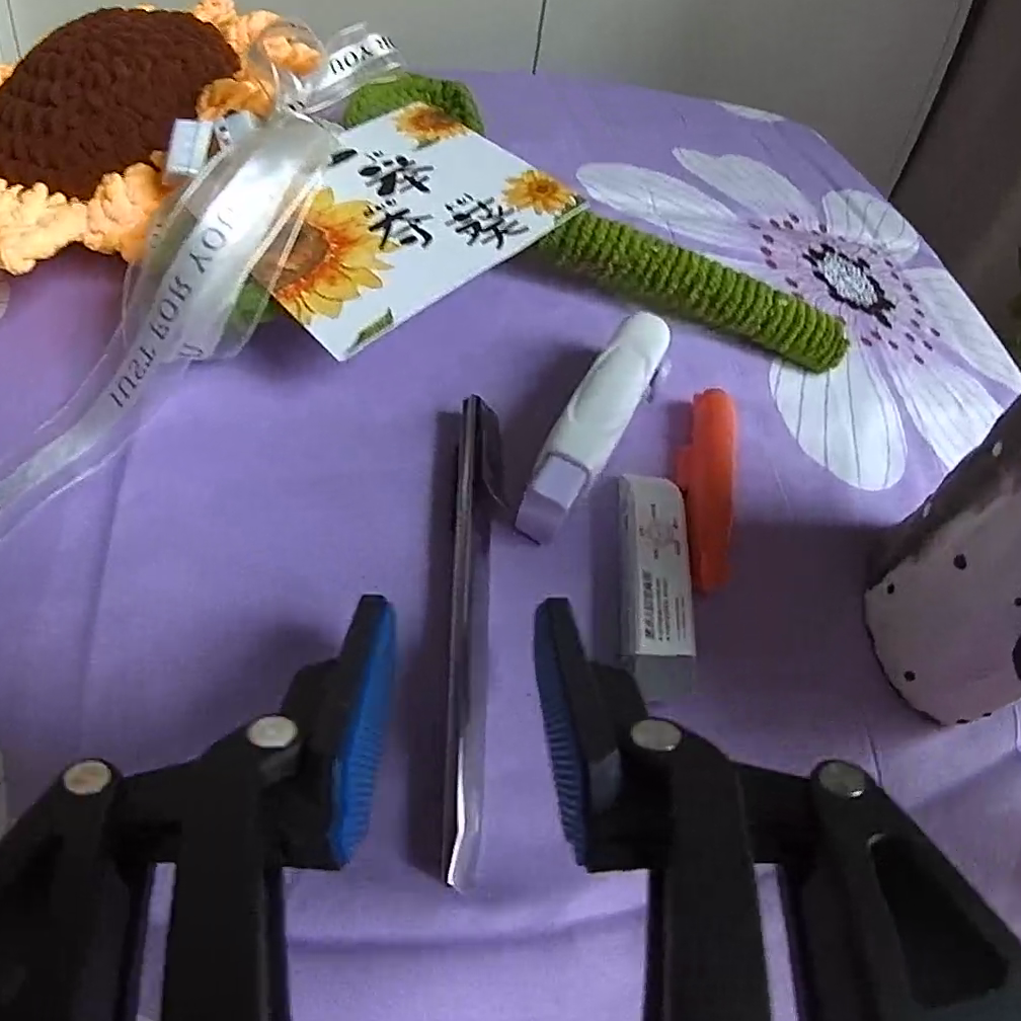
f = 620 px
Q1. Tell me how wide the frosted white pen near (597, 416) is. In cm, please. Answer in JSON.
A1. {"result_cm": 1.6}

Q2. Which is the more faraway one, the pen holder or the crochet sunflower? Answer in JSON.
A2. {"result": "crochet sunflower"}

